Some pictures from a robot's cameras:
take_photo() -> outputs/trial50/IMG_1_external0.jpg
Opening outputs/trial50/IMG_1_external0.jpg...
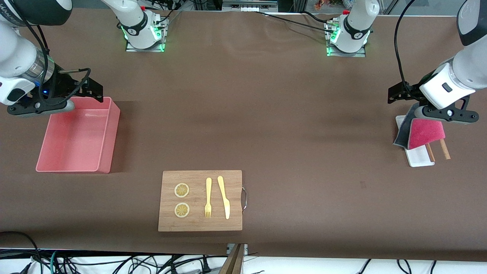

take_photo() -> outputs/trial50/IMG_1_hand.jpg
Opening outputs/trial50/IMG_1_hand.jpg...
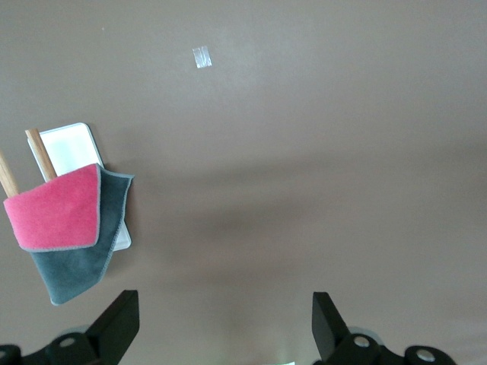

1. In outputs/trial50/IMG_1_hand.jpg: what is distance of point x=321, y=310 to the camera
about 131mm
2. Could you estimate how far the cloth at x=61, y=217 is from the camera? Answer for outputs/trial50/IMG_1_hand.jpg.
about 435mm
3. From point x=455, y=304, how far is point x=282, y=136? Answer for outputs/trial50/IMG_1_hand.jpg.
about 519mm
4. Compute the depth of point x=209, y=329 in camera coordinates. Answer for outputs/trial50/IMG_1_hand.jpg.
about 624mm
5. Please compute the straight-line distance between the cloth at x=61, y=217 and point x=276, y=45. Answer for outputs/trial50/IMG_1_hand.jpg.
about 432mm
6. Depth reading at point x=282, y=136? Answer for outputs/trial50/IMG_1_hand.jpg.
about 525mm
